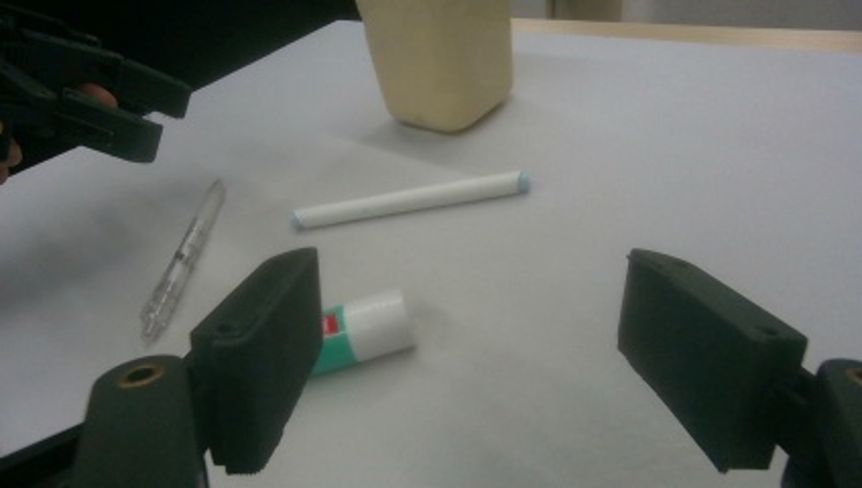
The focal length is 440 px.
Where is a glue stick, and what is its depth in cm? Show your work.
Pixel: (362, 328)
Opposite edges: (348, 304), (366, 360)
Apparent span = sqrt((366 - 348)^2 + (360 - 304)^2) = 59 px
Physical span: about 2.5 cm
Distance = focal length * physical span / apparent span = 440 * 2.5 / 59 = 18.6 cm
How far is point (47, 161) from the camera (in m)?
0.439
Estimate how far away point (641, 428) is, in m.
0.153
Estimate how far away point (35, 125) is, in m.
0.202
